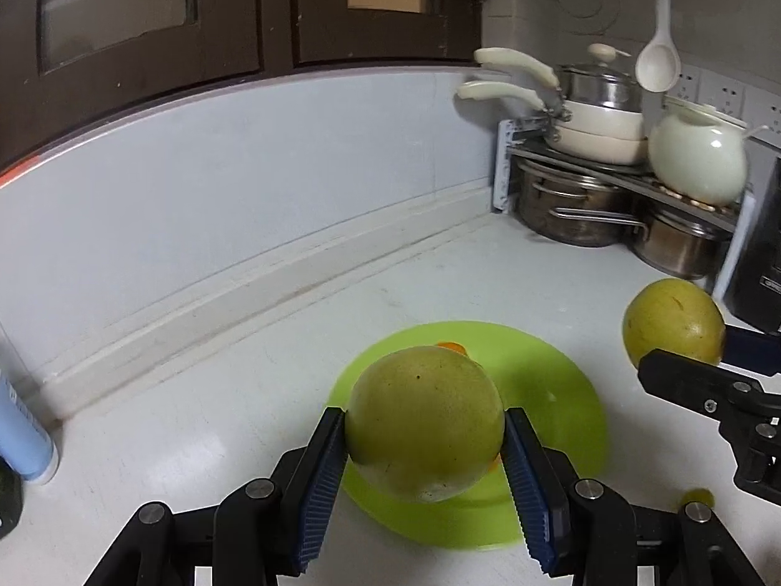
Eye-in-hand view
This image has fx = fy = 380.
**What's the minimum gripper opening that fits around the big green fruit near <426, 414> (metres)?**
About 0.045 m

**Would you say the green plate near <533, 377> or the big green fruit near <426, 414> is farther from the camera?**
The green plate

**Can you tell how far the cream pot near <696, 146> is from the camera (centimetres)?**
About 35.4 cm

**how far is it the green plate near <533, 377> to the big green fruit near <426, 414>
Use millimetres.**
About 250 mm

